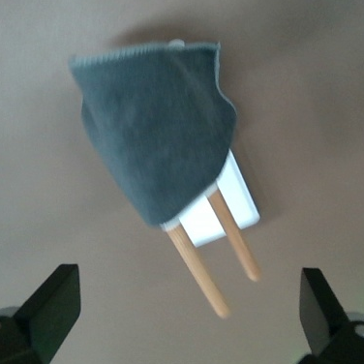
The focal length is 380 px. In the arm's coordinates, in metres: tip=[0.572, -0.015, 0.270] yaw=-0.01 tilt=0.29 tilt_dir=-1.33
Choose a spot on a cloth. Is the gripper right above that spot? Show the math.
Cloth: at (155, 128)
Where the gripper would land: (186, 154)
Error right in the picture ≈ -0.023 m
Error up in the picture ≈ 0.027 m
Picture right, in the arm's axes = (cos(yaw), sin(yaw)) = (cos(-0.01), sin(-0.01)) = (1.000, -0.010)
Picture up, in the arm's axes = (-sin(yaw), cos(yaw)) = (0.010, 1.000)
Move = error right × picture right + error up × picture up = -0.023 × (1.000, -0.010) + 0.027 × (0.010, 1.000) = (-0.023, 0.027) m
Target = tip + move = (0.572, -0.015) + (-0.023, 0.027) = (0.549, 0.012) m
Length of the move = √((-0.023)² + 0.027²) = 0.035 m
Lined up (within 0.02 m)? 0.035 ≥ 0.02, so no
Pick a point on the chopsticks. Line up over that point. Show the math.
Chopsticks: at (196, 270)
Where the gripper would land: (186, 154)
Error right in the picture ≈ 0.004 m
Error up in the picture ≈ -0.111 m
Picture right, in the arm's axes = (cos(yaw), sin(yaw)) = (cos(-0.01), sin(-0.01)) = (1.000, -0.010)
Picture up, in the arm's axes = (-sin(yaw), cos(yaw)) = (0.010, 1.000)
Move = error right × picture right + error up × picture up = 0.004 × (1.000, -0.010) + (-0.111) × (0.010, 1.000) = (0.003, -0.111) m
Target = tip + move = (0.572, -0.015) + (0.003, -0.111) = (0.575, -0.126) m
Length of the move = √(0.003² + (-0.111)²) = 0.111 m
Already lined up (within 0.02 m)? 0.111 ≥ 0.02, so no
